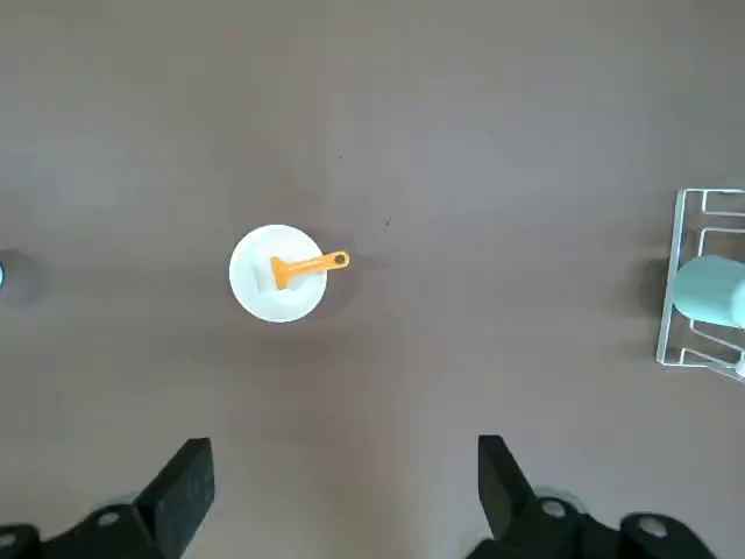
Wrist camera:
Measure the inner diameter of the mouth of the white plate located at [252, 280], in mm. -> 109 mm
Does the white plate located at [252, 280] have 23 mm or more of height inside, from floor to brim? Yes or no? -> Yes
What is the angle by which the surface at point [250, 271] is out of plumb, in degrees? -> 39 degrees
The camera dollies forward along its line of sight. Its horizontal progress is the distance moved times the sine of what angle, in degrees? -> 9 degrees
